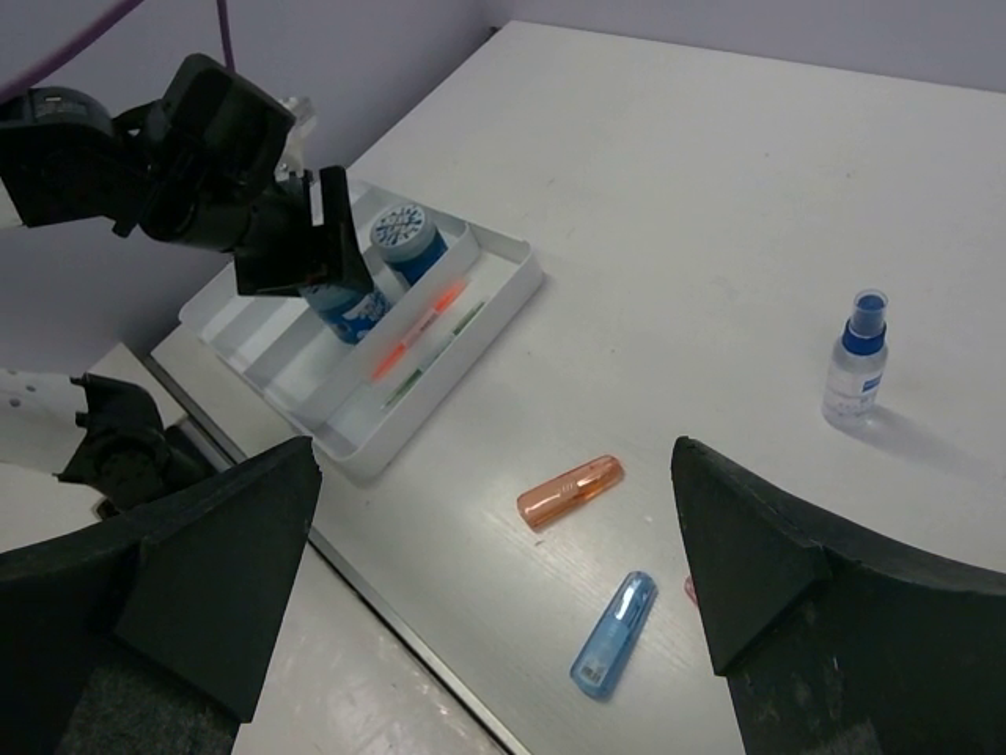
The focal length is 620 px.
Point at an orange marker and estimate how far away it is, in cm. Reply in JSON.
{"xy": [569, 489], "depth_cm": 47.1}
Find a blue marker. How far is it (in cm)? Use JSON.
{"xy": [613, 634], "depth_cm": 40.3}
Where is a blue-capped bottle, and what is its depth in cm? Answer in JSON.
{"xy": [855, 362], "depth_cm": 37.9}
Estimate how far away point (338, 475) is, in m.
0.556
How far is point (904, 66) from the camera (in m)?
0.605
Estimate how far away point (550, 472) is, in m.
0.494
